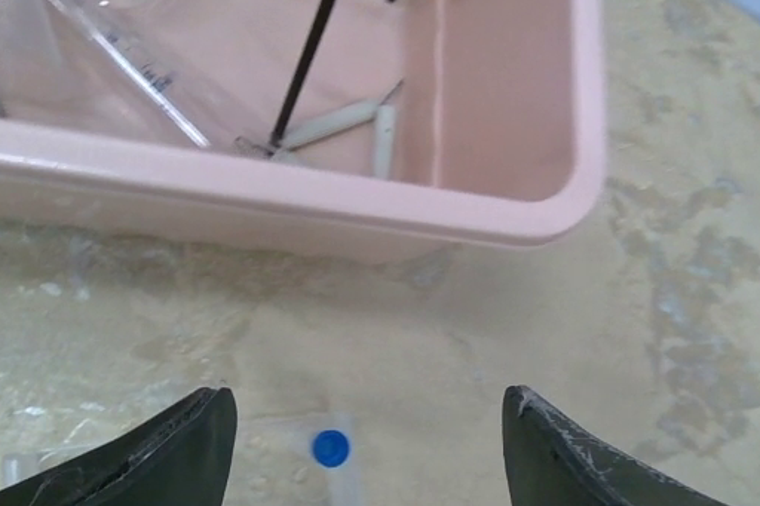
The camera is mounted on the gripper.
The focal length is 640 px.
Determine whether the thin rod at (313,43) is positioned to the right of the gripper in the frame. no
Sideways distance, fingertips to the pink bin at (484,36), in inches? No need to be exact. 2 inches to the right, more or less.
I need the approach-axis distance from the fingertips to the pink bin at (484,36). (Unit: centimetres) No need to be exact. Roughly 19 centimetres ahead of the tips.
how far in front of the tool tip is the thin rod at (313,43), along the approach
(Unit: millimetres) Around 165 millimetres forward.
